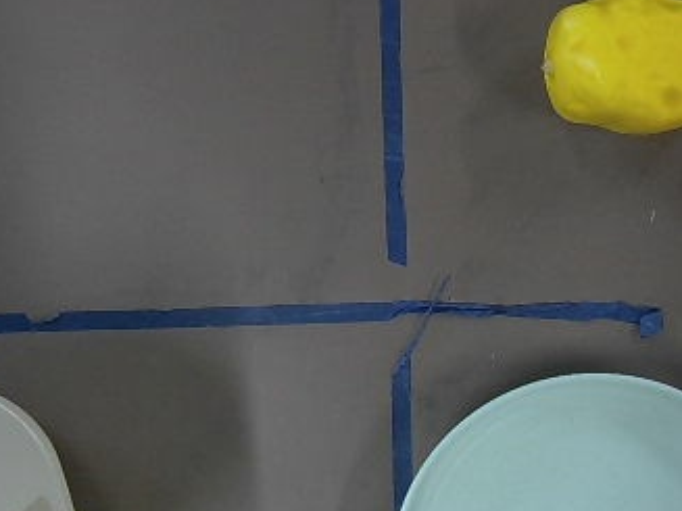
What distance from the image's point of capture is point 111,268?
0.496 metres

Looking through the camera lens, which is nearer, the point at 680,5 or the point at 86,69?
the point at 680,5

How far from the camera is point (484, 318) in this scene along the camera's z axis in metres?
0.494

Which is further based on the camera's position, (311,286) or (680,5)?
(311,286)

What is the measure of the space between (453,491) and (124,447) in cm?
17.1

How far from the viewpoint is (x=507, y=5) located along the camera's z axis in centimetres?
48.7

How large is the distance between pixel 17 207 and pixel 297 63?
16.0 cm

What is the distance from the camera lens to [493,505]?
1.599ft

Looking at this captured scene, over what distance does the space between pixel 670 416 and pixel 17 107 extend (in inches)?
14.22

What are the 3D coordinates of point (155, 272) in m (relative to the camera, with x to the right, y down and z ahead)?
(-0.095, 0.009, 0.496)

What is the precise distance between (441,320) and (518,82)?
125 millimetres

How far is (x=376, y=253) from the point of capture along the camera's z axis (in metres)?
0.493

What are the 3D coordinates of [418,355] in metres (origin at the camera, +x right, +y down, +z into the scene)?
(0.040, 0.051, 0.495)

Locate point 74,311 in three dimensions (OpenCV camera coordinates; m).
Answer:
(-0.137, 0.029, 0.498)

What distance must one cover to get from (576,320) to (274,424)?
16.4 centimetres

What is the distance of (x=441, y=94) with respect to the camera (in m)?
0.489

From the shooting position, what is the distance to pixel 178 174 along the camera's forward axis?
1.620 ft

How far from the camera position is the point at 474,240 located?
492 millimetres

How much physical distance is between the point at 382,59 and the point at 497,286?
128 mm

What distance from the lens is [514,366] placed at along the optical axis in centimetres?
49.5
